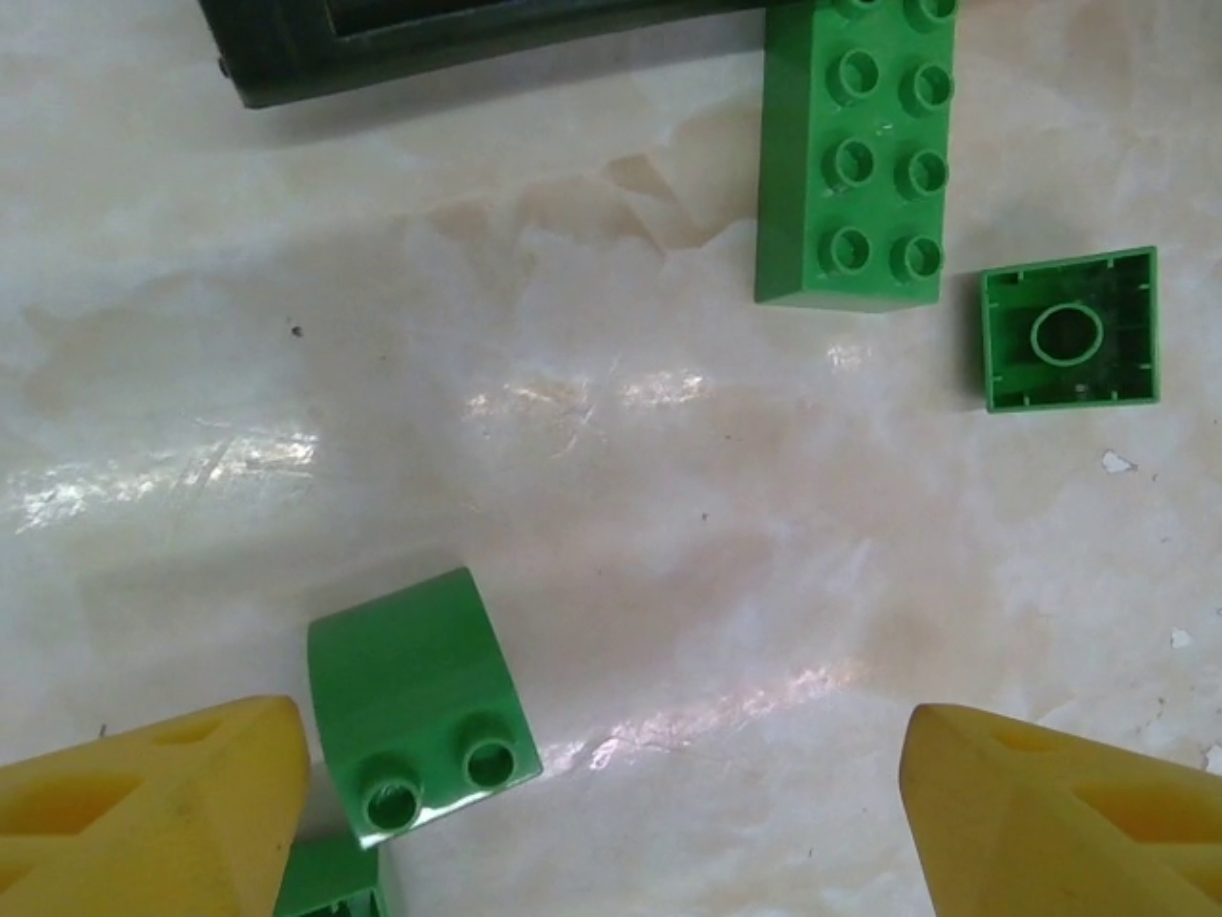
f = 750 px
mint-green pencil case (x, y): not in view
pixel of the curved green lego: <417, 698>
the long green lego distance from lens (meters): 0.138
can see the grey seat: 0
